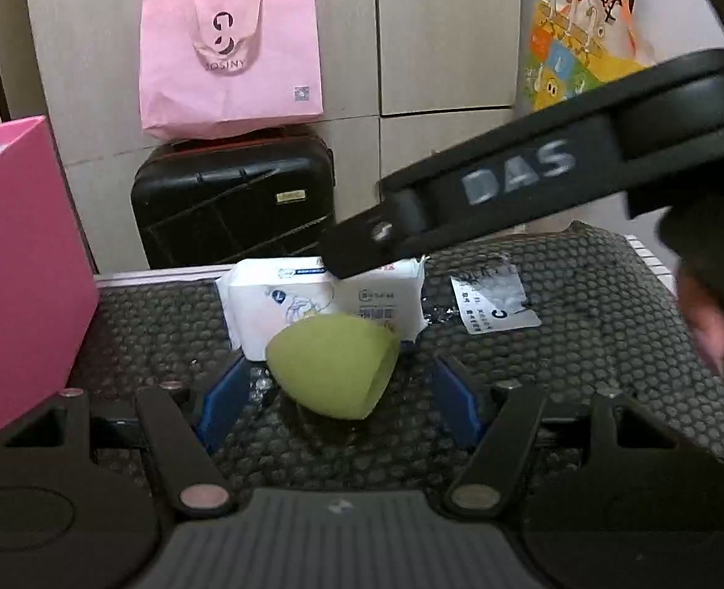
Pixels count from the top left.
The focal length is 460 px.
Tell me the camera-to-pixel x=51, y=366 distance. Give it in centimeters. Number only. 17.6
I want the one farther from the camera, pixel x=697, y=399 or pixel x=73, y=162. pixel x=73, y=162
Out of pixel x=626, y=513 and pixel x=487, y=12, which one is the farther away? pixel x=487, y=12
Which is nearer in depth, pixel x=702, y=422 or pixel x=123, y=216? pixel x=702, y=422
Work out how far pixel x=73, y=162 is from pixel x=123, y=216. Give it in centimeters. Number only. 17.1
